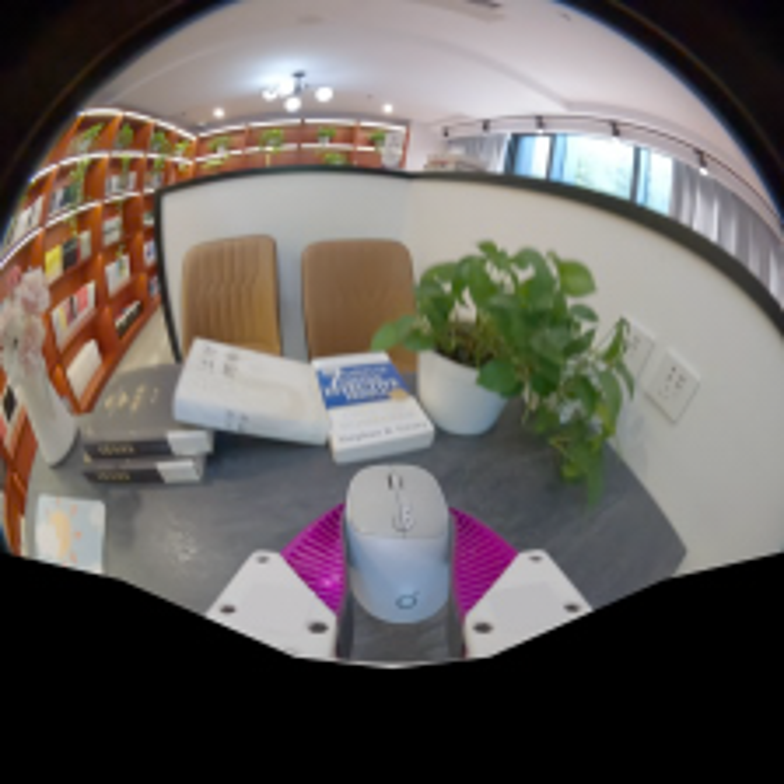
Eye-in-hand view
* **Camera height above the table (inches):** 12.7
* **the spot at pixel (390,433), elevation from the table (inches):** 1.2
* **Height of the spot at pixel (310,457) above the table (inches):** 0.0
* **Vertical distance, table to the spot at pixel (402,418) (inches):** 1.2
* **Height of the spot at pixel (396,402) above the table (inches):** 1.2
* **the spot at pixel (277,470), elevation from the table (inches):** 0.0
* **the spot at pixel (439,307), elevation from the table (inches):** 7.6
